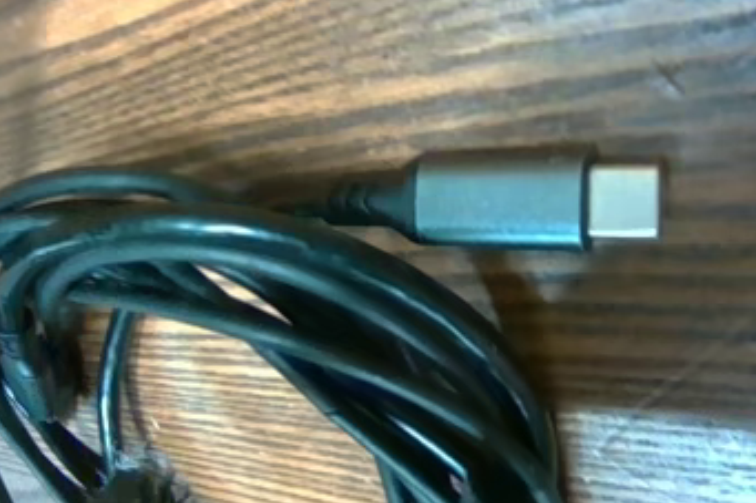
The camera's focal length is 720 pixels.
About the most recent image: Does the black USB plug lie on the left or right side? right
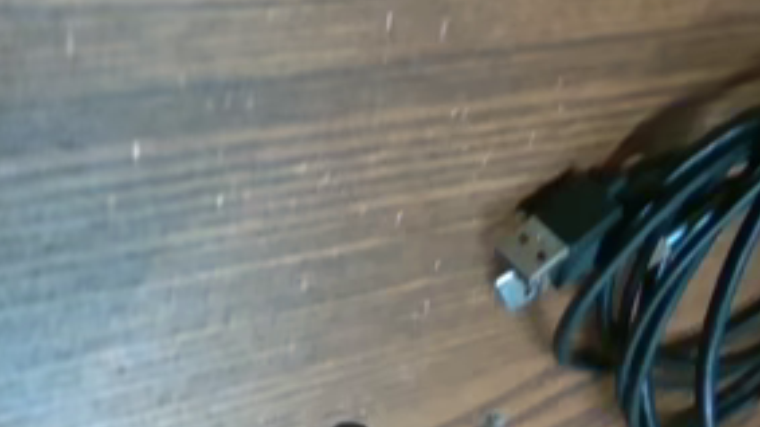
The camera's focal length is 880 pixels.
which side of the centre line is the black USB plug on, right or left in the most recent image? right
